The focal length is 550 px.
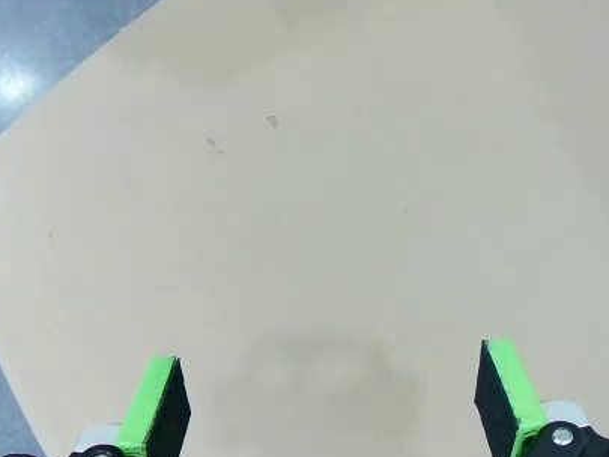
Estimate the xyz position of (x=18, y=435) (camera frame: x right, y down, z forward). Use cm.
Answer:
(-86.5, 65.7, 143.5)

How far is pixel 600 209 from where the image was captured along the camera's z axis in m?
0.397

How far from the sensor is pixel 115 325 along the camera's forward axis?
0.465 metres

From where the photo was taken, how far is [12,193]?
50.9cm

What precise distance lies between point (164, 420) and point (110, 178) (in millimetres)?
411

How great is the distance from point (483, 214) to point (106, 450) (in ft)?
1.223

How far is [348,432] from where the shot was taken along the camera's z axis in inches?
16.33

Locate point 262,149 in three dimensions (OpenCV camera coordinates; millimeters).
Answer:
(-36, -67, 460)

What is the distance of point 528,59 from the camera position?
424mm

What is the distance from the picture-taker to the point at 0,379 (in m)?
1.469

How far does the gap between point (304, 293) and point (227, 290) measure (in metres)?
0.065

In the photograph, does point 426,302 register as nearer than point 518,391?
No

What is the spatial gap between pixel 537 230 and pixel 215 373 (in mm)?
286

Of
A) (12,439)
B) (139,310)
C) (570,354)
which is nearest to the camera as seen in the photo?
(570,354)

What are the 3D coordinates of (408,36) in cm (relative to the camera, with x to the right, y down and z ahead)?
(9.2, -16.5, 44.7)

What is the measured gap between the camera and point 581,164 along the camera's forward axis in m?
0.405

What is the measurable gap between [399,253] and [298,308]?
92mm

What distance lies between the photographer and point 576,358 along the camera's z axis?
0.387 m

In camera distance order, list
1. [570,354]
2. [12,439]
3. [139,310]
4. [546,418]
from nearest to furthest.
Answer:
[546,418] < [570,354] < [139,310] < [12,439]

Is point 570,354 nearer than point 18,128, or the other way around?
point 570,354

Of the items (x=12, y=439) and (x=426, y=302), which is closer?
(x=426, y=302)

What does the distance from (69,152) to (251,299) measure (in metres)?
0.237

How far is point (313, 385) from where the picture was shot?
425 millimetres
